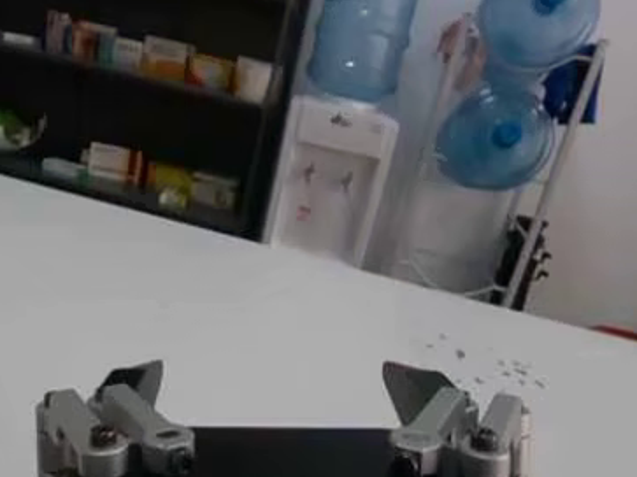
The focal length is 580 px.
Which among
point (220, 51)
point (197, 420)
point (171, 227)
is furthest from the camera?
point (220, 51)

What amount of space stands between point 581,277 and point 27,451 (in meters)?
1.96

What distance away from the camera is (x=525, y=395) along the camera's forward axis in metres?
0.52

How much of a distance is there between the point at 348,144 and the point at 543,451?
1186mm

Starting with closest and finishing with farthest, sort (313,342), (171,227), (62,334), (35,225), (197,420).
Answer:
1. (197,420)
2. (62,334)
3. (313,342)
4. (35,225)
5. (171,227)

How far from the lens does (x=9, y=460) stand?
0.979 feet

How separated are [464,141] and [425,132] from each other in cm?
34.4

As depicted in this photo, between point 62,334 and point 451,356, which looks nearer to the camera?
point 62,334

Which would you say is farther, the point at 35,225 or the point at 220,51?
the point at 220,51

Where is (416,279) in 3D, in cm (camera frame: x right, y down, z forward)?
(32.1, 13.8, 199.6)

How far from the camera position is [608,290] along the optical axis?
1996mm

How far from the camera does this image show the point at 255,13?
5.937 feet

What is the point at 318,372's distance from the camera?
1.533 ft

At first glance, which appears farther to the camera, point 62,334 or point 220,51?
point 220,51

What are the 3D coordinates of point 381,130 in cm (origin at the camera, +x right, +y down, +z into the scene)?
(15.9, -28.1, 154.9)

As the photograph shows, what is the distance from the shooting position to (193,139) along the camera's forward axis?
192.8cm

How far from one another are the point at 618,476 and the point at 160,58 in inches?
66.77

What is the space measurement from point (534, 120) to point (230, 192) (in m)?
0.92

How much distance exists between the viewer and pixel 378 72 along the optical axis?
5.226 ft

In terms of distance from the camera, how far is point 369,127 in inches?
60.90

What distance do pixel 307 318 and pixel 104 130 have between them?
1.64m

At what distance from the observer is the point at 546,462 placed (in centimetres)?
43.6

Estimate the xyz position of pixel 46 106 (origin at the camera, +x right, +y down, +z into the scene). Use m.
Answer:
(-0.958, -0.468, 1.944)
